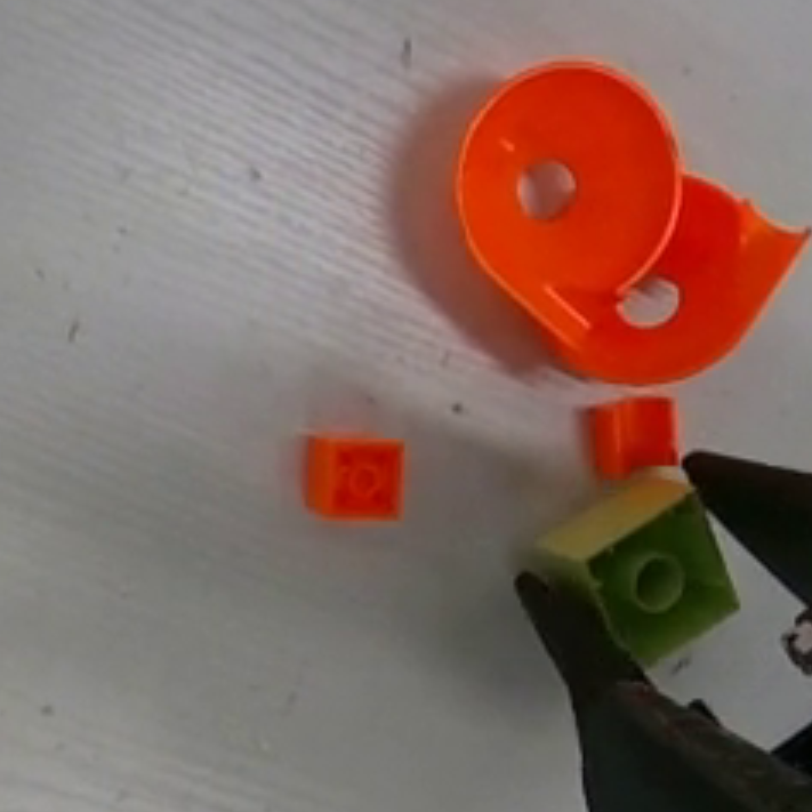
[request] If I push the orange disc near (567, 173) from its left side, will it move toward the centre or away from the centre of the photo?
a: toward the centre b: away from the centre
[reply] b
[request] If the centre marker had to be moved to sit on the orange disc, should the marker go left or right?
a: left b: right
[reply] b
